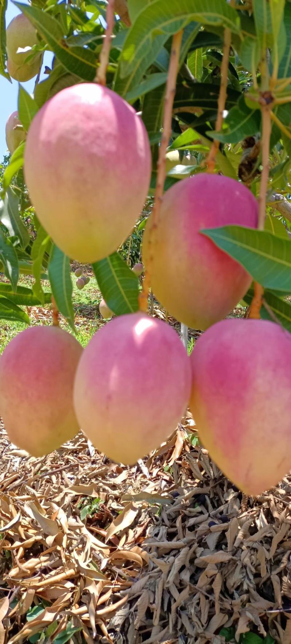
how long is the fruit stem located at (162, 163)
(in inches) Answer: 7.5 inches
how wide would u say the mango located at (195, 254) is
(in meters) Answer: 0.083 meters
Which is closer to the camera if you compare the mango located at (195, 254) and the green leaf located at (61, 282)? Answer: the mango
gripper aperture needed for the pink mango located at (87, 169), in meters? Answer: 0.081 meters
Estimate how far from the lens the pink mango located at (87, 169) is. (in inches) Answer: 17.2 inches
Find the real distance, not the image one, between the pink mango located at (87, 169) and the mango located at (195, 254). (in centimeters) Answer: 10.8 centimeters
